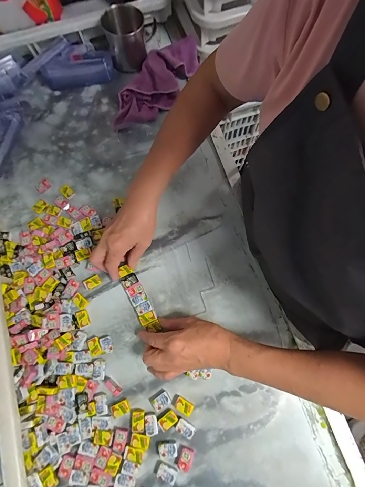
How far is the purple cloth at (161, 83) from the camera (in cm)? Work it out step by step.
Edges: (190, 36), (121, 129)
True span ~ 23.6 cm
Span in the image = sqrt((190 - 121)**2 + (129 - 36)**2) = 116 px
Focal length ~ 260 px
Depth = focal length * true span / span in the image = 260 * 23.6 / 116 = 52.9 cm
